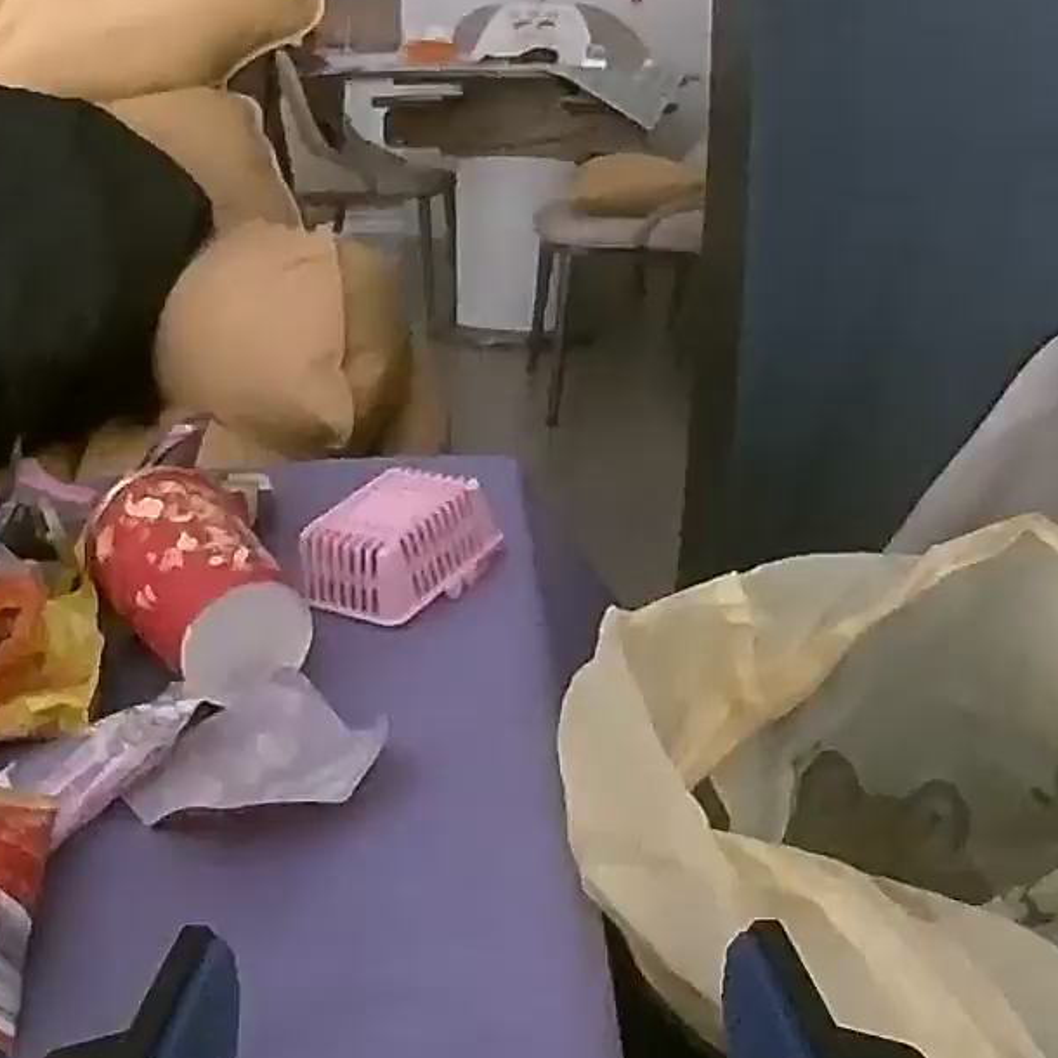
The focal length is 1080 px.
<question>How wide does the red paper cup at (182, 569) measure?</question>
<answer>5.5 cm</answer>
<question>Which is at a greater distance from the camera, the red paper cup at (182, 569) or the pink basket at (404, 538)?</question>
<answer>The pink basket</answer>
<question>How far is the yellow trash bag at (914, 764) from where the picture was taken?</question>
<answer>39.7 cm</answer>
